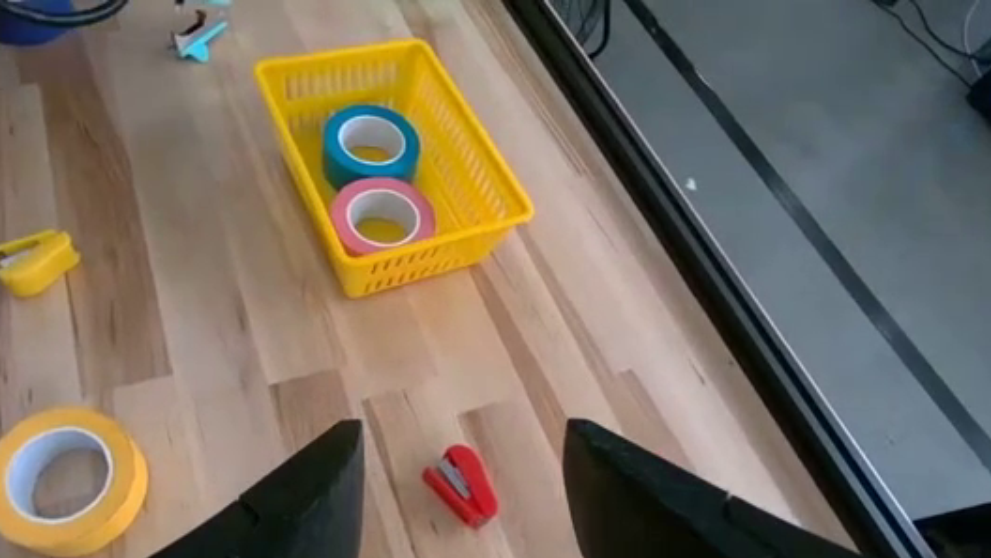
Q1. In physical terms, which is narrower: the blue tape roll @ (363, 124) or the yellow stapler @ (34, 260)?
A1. yellow stapler

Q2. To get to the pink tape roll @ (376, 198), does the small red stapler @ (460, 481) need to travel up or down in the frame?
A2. up

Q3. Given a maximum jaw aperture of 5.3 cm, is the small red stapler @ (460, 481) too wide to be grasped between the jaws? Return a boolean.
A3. False

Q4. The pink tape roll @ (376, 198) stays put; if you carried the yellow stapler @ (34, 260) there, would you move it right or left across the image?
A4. right

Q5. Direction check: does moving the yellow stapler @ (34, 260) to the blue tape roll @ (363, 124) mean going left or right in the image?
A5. right

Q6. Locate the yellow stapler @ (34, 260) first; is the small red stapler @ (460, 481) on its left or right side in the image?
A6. right

